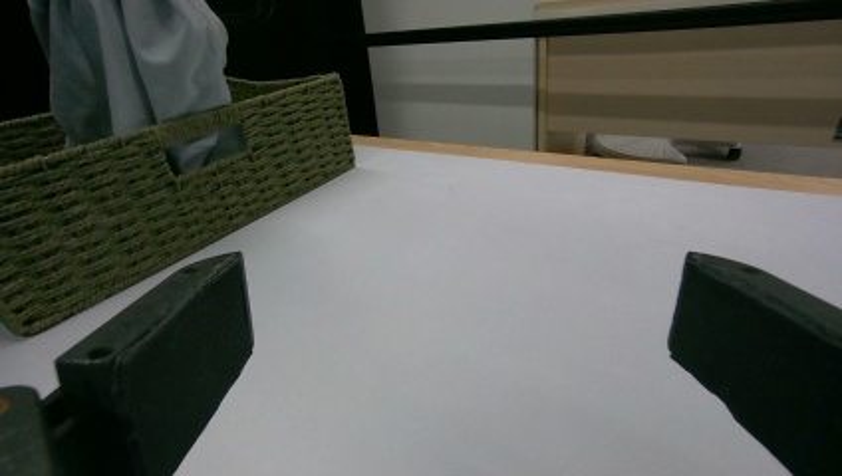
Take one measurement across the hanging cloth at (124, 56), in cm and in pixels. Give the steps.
Actual span: about 15.6 cm
Endpoints: (51, 73), (227, 34)
Apparent span = sqrt((227 - 51)^2 + (73 - 34)^2) = 180 px
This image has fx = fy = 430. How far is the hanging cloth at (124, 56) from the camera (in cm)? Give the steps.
Distance from the camera = focal length * actual span / apparent span = 430 * 15.6 / 180 = 37.3 cm
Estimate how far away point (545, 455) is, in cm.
19.6
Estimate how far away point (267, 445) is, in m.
0.22
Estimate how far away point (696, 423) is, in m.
0.20
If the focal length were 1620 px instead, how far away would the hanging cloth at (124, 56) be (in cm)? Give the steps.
Distance from the camera = focal length * actual span / apparent span = 1620 * 15.6 / 180 = 140.4 cm
